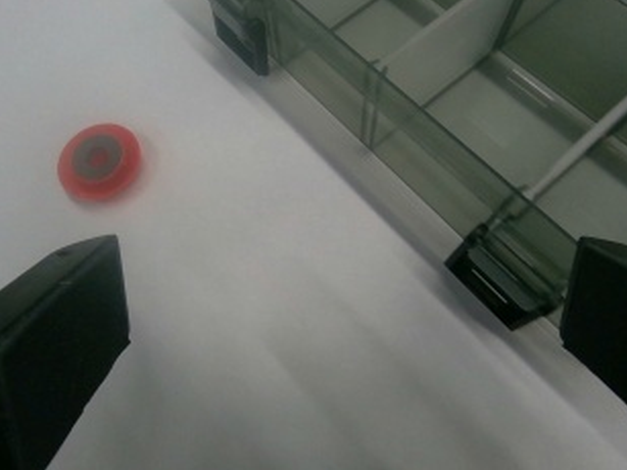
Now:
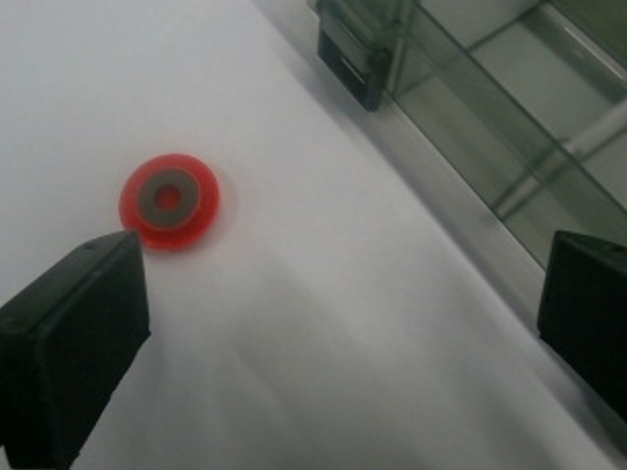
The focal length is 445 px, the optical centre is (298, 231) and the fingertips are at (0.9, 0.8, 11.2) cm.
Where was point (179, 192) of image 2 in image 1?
[106, 152]
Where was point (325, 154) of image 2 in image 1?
[229, 114]
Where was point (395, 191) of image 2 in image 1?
[287, 137]
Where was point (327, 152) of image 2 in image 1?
[230, 112]
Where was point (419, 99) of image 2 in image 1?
[303, 65]
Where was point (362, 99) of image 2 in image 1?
[252, 65]
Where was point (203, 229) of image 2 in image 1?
[127, 180]
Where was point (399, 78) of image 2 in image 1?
[279, 46]
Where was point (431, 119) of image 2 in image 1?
[313, 78]
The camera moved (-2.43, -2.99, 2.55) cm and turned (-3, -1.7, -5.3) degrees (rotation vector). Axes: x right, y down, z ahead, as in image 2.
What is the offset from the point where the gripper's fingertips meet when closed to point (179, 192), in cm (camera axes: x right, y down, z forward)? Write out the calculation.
Same point in image 1: (106, 152)
Lens distortion: small
With the camera's turn undone = (106, 152) rotated by (3, 1.7, 5.3) degrees = (128, 112)
Disparity in y = 112 − 192 = -80 px
Pixels from centre = 112 − 231 = -119 px
Depth = (focal length × move down − pixels from centre × move ahead) ÷ disparity = (445 × (-2.99) − (-119) × 2.55) ÷ (-80) = (-1330.55 − (-303.45)) ÷ (-80) = -1027.1 ÷ (-80) = 12.8 cm
Right of the camera = (x − centre x) × depth ÷ focal length = (179 − 298) × 12.8 ÷ 445 = -3.4 cm
Down from the camera = (y − centre y) × depth ÷ focal length = (192 − 231) × 12.8 ÷ 445 = -1.1 cm
Offset = (right, down, depth) − fingertips = (-3.4, -1.1, 12.8) − (0.9, 0.8, 11.2) = (-4.3, -1.9, 1.6) cm
Between the fingers? no
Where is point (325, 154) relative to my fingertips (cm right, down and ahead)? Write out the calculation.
Same point in image 1: (229, 114)
Lens distortion: small
With the camera's turn undone = (229, 114) rotated by (3, 1.7, 5.3) degrees = (254, 84)
Disparity in x = 254 − 325 = -71 px
Pixels from centre = 254 − 298 = -44 px
Depth = (focal length × move right − pixels from centre × move ahead) ÷ disparity = (445 × (-2.43) − (-44) × 2.55) ÷ (-71) = (-1081.35 − (-112.2)) ÷ (-71) = -969.15 ÷ (-71) = 13.7 cm
Right of the camera = (x − centre x) × depth ÷ focal length = (325 − 298) × 13.7 ÷ 445 = 0.8 cm
Down from the camera = (y − centre y) × depth ÷ focal length = (154 − 231) × 13.7 ÷ 445 = -2.4 cm
Offset = (right, down, depth) − fingertips = (0.8, -2.4, 13.7) − (0.9, 0.8, 11.2) = (-0.1, -3.2, 2.5) cm
Between the fingers? no
